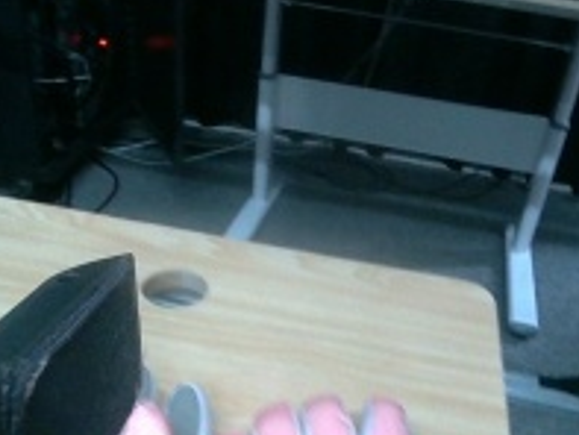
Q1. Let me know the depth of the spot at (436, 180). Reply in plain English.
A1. Measured from the camera, the spot at (436, 180) is 2.133 m away.

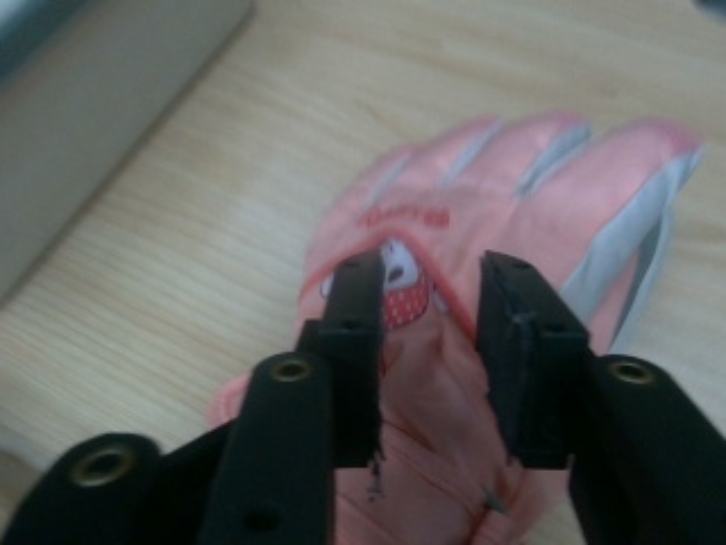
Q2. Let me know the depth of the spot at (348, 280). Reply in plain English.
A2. Measured from the camera, the spot at (348, 280) is 0.092 m away.

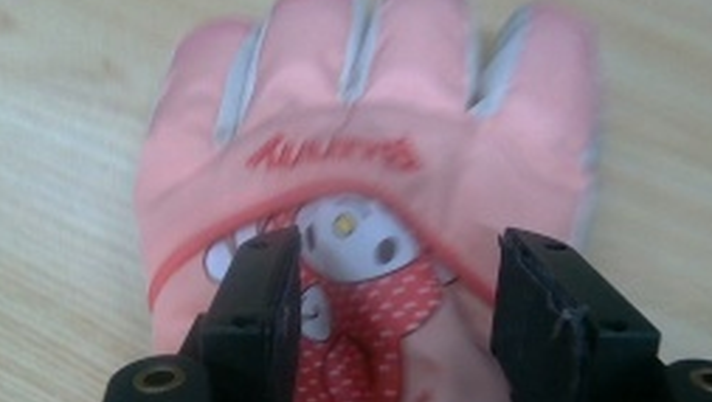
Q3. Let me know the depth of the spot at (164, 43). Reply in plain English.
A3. Measured from the camera, the spot at (164, 43) is 0.186 m away.

